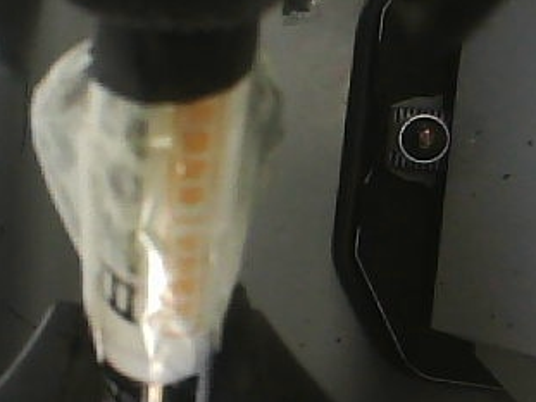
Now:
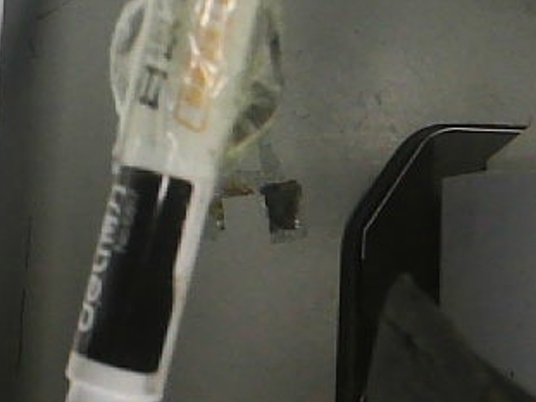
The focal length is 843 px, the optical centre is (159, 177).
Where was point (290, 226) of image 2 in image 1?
[304, 8]
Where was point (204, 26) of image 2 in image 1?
moved
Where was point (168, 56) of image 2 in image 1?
moved
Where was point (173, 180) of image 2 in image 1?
moved
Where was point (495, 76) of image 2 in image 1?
out of view
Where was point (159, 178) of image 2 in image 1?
moved
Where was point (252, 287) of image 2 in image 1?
[262, 70]
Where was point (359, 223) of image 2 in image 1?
[377, 2]
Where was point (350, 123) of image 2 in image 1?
out of view
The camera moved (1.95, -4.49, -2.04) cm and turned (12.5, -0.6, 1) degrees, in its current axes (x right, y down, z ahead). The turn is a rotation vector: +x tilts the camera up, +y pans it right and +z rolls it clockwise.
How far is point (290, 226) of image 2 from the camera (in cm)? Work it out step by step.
Same point in image 1: (304, 8)
Lens distortion: small
Without the rotation = (304, 8) rotated by (-12.5, 0.6, -1) degrees = (309, 191)
Disparity in y = 191 − 226 = -35 px
Pixels from centre = 191 − 177 = 14 px
Depth = (focal length × move down − pixels from centre × move ahead) / disparity = (843 × (-4.49) − 14 × (-2.04)) / (-35) = (-3785.07 − (-28.56)) / (-35) = -3756.51 / (-35) = 107.3 cm
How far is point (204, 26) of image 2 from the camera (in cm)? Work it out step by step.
Same point in image 1: it moved, so can't triangulate
Depth by eye ≈ 12.6 cm
